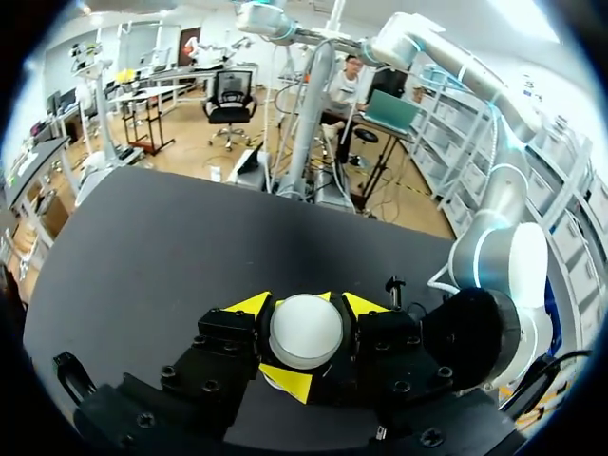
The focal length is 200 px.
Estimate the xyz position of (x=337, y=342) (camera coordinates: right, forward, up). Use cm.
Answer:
(1.4, 8.4, -5.8)

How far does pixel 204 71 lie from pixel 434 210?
12.954 feet

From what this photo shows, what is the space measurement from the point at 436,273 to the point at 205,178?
5.772ft

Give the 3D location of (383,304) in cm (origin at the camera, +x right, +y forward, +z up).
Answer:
(13.7, 32.5, -14.8)

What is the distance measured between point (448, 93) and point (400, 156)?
53.70 inches

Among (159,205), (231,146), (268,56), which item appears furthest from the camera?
(268,56)

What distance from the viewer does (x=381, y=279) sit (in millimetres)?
364

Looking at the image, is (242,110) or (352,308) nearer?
(352,308)

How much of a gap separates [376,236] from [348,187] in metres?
0.923

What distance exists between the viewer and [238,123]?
1846mm

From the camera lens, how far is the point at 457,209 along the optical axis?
171.9 centimetres

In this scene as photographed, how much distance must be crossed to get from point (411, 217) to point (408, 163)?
1.369 metres

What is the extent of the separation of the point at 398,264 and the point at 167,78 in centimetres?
392.5

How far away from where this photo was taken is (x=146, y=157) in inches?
62.61

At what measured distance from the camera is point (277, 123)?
2.828 metres

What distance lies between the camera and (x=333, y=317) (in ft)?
0.299

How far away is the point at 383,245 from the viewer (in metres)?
0.428

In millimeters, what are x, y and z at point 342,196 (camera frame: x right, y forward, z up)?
(210, 1210, 166)

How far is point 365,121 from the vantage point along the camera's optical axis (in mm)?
1231

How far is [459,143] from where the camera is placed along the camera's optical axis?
73.62 inches

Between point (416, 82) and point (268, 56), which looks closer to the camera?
point (416, 82)

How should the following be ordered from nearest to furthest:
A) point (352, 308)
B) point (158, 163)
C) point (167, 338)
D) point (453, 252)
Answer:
point (352, 308) → point (167, 338) → point (453, 252) → point (158, 163)

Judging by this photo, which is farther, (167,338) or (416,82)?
(416,82)
